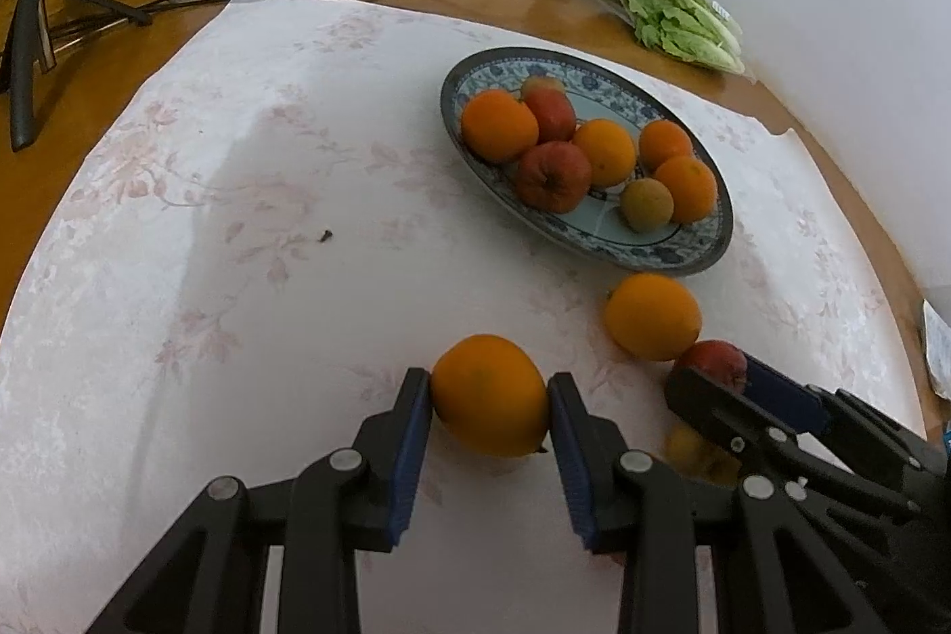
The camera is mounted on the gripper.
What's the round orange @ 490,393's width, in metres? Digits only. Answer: 0.032
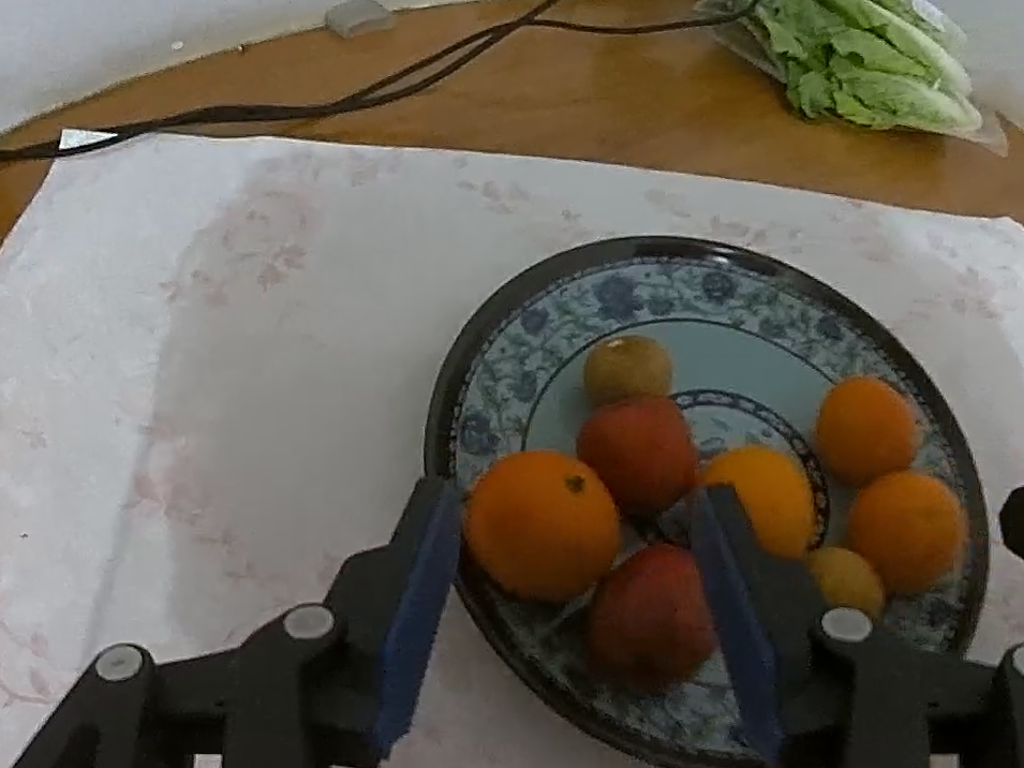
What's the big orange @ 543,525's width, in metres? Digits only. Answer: 0.036
